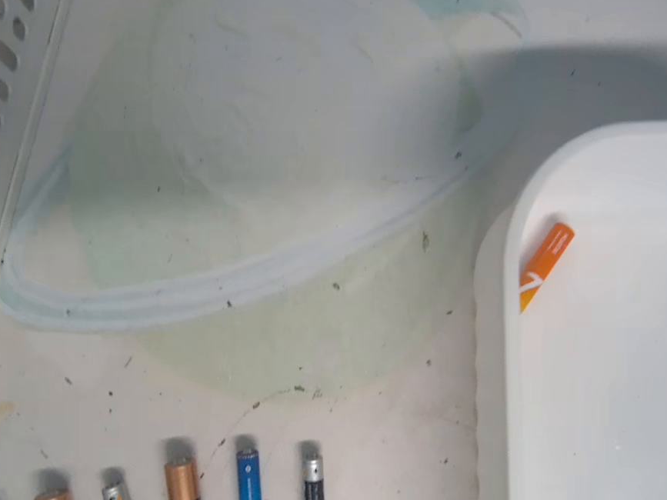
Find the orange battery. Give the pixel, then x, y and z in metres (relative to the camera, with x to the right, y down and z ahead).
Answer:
(543, 266), at (0.097, 0.008, 0.239)

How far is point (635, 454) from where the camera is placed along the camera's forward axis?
24.0 centimetres

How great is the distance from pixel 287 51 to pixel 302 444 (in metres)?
0.172

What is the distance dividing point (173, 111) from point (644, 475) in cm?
27.4

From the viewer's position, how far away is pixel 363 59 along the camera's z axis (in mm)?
250

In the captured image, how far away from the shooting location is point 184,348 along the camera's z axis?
23.6cm

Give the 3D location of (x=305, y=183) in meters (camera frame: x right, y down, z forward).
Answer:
(-0.013, -0.028, 0.244)

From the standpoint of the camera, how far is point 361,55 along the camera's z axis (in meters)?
0.250

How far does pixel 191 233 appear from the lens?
0.239 meters

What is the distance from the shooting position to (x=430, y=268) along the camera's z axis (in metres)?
0.245

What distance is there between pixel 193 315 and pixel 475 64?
0.567ft

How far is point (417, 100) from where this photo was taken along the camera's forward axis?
25.0cm

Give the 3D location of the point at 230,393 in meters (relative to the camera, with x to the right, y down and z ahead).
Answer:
(-0.048, 0.063, 0.235)

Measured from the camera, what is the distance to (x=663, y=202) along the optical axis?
0.250m

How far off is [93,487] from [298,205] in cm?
15.3
